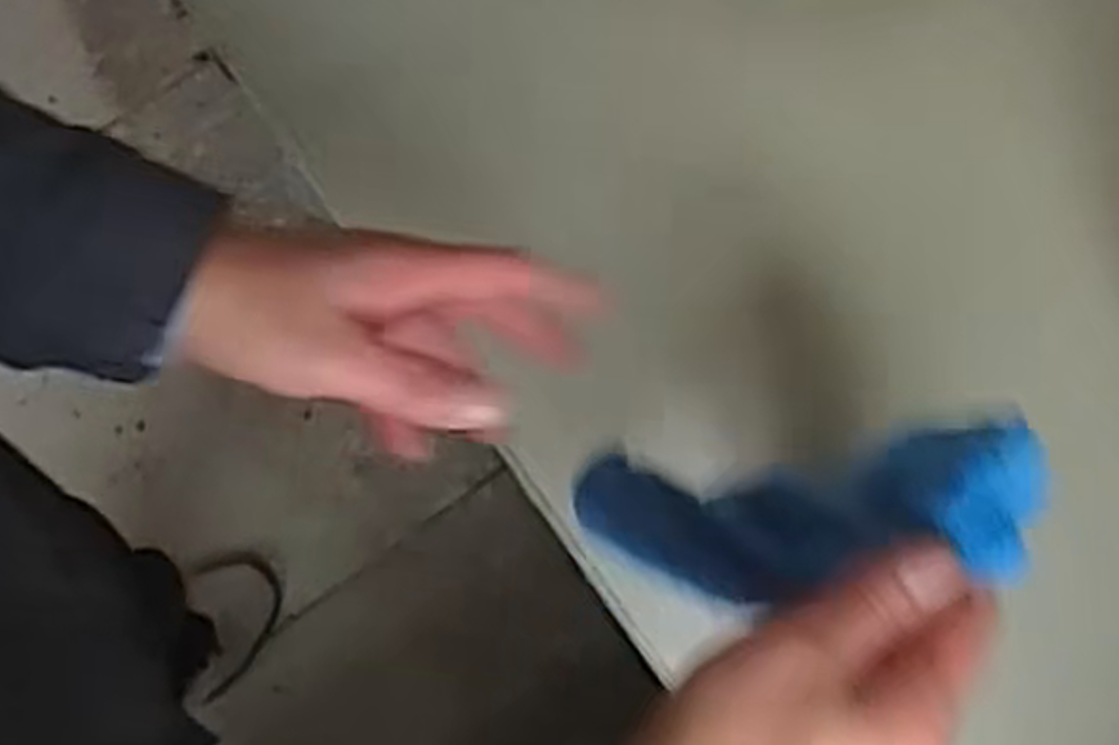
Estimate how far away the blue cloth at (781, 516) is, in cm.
49.5
